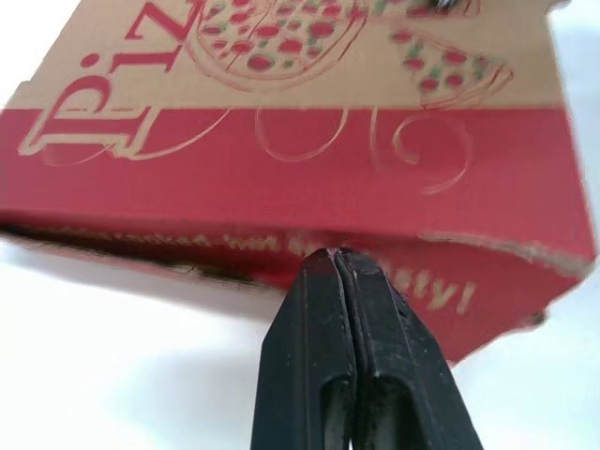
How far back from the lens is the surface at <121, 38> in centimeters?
About 16.6 centimeters
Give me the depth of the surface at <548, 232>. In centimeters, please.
About 8.7 centimeters
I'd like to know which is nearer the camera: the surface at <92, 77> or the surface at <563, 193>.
The surface at <563, 193>
